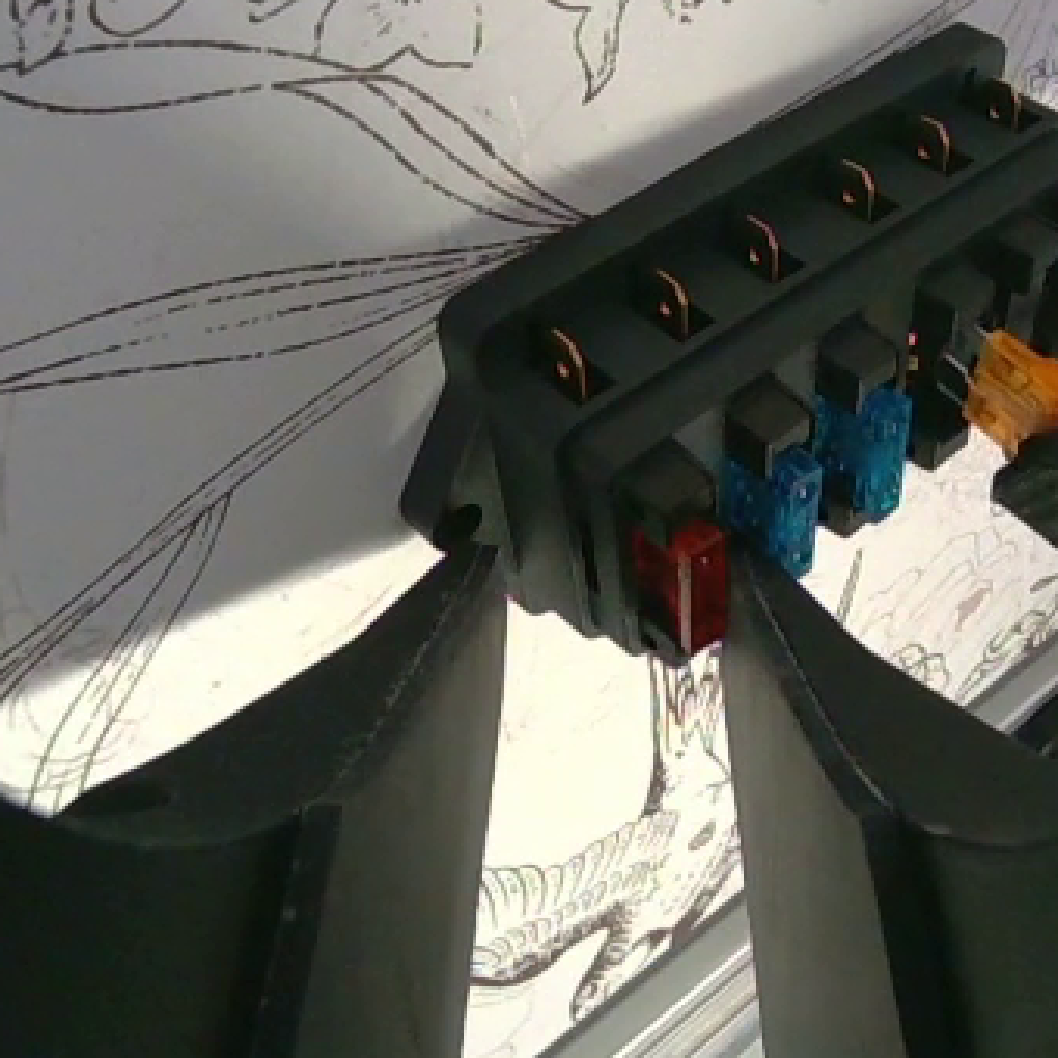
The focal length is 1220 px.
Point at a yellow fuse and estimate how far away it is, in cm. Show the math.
Position in the image: (1015, 396)
Endpoints: (992, 441), (1039, 353)
Apparent size = sqrt((1039 - 992)^2 + (441 - 353)^2) = 100 px
Actual size ≈ 1.3 cm
Distance from the camera = focal length * actual size / apparent size = 1220 * 1.3 / 100 = 15.9 cm
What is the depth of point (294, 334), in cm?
12.6
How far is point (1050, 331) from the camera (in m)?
0.171
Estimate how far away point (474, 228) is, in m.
0.135
